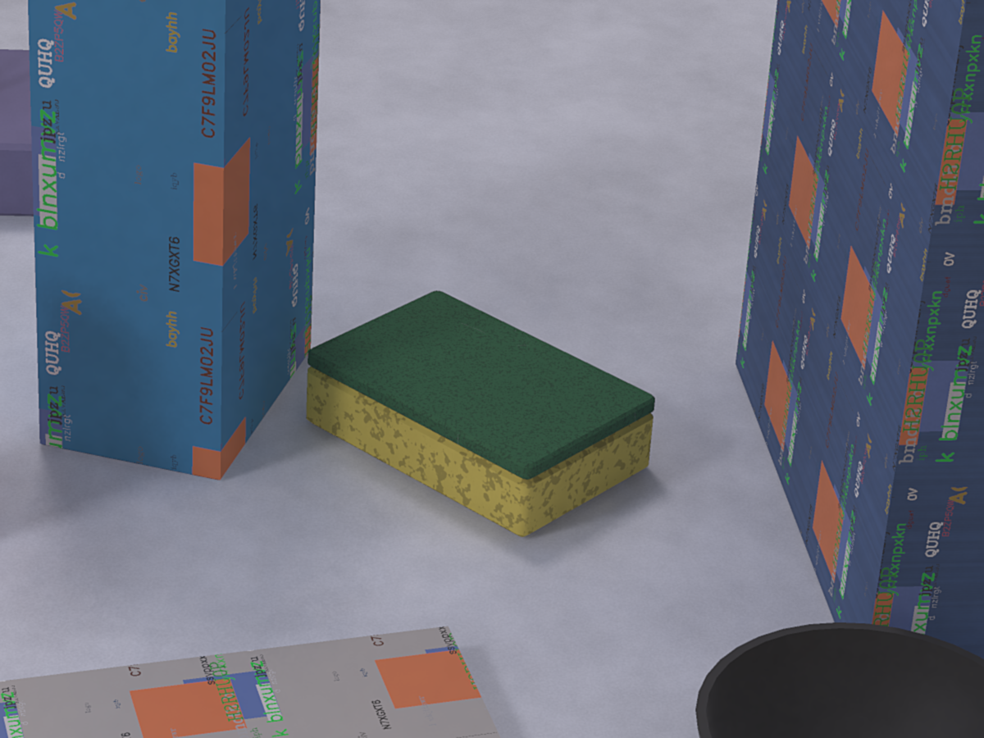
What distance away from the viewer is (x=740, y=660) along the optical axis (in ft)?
2.70

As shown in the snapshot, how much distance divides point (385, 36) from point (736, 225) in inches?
8.81

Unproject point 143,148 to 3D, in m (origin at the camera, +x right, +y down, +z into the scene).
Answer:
(-0.110, -0.069, 0.894)

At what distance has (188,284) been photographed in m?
0.91

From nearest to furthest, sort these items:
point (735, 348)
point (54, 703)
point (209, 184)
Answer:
point (54, 703)
point (209, 184)
point (735, 348)

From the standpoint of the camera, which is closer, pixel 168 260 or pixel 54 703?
pixel 54 703

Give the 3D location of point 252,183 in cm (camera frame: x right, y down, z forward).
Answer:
(-7.8, -6.0, 92.1)

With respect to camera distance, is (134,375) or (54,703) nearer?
(54,703)

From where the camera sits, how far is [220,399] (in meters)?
0.93

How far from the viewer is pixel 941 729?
83.1cm

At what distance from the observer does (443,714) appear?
0.83 meters

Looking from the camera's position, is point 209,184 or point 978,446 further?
point 209,184

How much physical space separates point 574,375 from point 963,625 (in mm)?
175

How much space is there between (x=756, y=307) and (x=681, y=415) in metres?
0.05

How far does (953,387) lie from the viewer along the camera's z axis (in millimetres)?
812

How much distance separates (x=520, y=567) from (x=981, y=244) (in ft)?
0.67

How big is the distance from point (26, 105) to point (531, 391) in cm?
28.1

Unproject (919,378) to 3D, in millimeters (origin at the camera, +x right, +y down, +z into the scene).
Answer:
(122, 3, 809)

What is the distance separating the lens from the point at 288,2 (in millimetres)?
923

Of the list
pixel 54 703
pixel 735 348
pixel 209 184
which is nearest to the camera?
pixel 54 703

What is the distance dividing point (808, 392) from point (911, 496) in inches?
4.07

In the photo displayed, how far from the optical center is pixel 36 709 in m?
0.82

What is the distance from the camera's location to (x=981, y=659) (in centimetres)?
82.7
